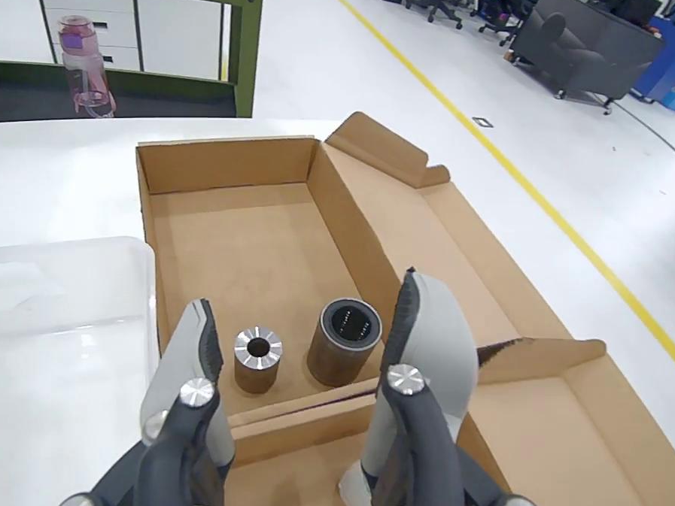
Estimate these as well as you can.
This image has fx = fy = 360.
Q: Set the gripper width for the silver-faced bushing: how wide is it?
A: approx. 3.6 cm
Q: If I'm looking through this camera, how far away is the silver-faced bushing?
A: approx. 28.4 cm
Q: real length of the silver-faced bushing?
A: approx. 6.0 cm
